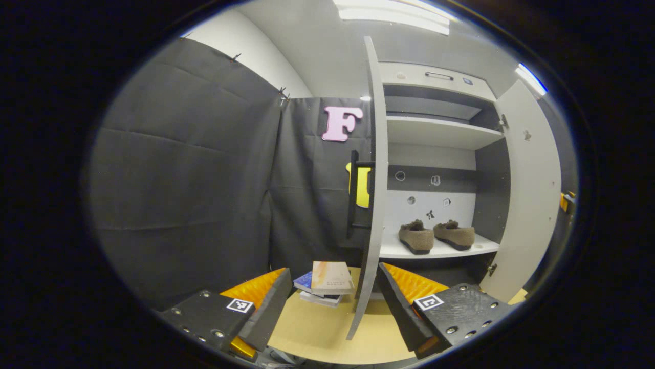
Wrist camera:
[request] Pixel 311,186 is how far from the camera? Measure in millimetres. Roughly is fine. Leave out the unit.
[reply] 1089
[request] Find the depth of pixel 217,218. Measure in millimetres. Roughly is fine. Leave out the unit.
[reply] 694
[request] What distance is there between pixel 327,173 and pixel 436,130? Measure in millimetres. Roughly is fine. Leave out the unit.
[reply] 755
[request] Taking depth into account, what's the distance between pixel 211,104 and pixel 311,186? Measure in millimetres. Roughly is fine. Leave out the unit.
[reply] 855
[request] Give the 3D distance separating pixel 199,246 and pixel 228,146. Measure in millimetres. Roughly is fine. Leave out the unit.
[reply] 615
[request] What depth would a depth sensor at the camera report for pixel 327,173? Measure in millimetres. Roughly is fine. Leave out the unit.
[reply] 1095
